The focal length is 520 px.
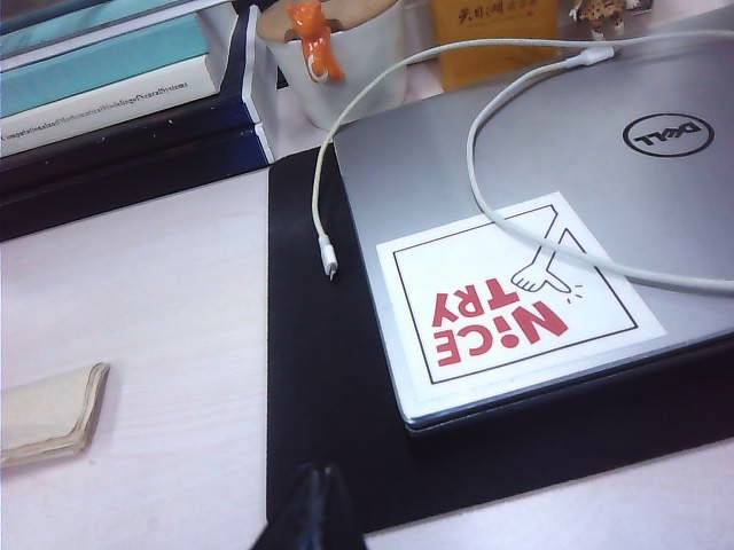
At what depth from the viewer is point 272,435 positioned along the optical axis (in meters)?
0.216

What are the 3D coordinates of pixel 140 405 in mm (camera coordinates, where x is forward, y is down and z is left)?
(248, 62, 110)

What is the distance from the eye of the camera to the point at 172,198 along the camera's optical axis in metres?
0.383

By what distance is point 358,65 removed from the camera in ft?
1.144

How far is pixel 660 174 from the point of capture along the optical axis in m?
0.242

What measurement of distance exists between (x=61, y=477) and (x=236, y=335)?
96 mm

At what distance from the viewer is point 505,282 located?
21.9cm

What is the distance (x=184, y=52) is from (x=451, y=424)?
318 mm

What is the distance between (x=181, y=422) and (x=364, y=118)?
220 millimetres

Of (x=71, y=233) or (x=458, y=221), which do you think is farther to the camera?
(x=71, y=233)

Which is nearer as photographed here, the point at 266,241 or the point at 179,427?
the point at 179,427

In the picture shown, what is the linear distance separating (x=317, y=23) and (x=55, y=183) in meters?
0.223

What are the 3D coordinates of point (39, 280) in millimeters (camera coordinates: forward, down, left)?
(344, 4, 219)

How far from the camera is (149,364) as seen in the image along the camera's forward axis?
26.5 centimetres

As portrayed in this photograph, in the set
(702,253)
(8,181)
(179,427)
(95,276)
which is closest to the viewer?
(702,253)

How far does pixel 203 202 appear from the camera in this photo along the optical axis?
36.9 cm

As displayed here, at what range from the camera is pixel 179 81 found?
36.8 centimetres

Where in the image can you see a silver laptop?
(539, 172)
